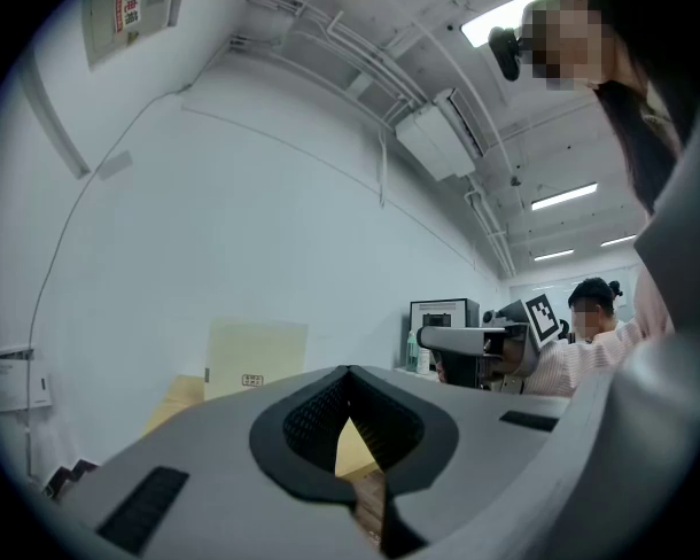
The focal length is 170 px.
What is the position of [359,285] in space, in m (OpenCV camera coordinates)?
(0.065, 0.035, 1.151)

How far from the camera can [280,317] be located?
81.6cm

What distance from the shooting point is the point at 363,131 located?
1507 millimetres

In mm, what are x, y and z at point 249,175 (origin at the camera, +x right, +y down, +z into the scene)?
(-557, -582, 799)

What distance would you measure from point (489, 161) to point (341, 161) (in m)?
3.074

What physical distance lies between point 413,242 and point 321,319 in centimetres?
123.3

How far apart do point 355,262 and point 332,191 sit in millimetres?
530

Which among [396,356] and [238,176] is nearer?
[238,176]

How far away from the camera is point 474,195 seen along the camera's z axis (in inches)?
87.84

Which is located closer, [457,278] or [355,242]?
[355,242]

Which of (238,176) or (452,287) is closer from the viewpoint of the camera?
(238,176)

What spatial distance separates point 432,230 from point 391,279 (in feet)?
3.729

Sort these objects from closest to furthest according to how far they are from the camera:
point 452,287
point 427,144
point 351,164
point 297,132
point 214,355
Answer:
point 214,355 < point 297,132 < point 351,164 < point 427,144 < point 452,287

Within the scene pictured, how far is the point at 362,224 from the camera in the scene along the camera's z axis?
125.7cm

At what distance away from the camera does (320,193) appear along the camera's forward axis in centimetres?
107.3

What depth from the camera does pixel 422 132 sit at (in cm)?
142.8

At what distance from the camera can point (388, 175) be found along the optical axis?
1634mm

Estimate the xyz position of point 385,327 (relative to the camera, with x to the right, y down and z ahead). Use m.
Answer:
(0.258, 0.353, 1.237)

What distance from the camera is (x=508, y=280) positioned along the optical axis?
5.359 metres

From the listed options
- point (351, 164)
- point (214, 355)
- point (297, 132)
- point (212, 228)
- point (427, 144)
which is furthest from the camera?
point (427, 144)

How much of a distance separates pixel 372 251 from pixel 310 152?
2.848 feet

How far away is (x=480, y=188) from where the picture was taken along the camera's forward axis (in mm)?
2080

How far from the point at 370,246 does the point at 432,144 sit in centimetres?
151.1
